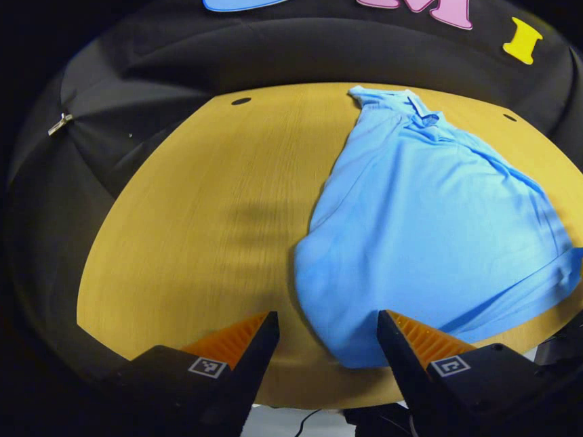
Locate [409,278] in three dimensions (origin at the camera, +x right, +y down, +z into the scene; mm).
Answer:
(94, 56, 150)

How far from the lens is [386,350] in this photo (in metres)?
0.10

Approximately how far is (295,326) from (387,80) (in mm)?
713

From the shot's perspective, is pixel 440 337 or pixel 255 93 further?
pixel 255 93

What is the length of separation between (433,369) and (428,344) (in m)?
0.03

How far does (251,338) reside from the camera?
10.6 cm

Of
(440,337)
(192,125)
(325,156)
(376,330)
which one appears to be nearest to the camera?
(440,337)

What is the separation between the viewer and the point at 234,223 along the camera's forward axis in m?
0.22

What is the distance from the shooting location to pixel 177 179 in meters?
0.29

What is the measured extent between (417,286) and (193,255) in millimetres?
210

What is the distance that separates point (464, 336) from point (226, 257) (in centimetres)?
22.5

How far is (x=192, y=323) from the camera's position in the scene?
0.16 meters

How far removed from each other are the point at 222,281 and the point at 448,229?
0.722ft

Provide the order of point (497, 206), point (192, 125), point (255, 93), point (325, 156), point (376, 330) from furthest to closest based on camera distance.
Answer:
point (255, 93), point (192, 125), point (325, 156), point (497, 206), point (376, 330)

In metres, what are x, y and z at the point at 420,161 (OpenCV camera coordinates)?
(0.161, -0.084, 0.231)

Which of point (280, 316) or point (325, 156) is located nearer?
point (280, 316)

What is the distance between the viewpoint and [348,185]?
224 millimetres

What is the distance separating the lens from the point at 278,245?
0.651ft

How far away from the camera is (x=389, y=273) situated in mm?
156

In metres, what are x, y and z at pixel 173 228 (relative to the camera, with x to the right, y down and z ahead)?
(-0.141, 0.013, 0.232)

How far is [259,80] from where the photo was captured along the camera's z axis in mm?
528

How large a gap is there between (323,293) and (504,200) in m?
0.25

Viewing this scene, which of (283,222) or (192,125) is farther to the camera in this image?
(192,125)
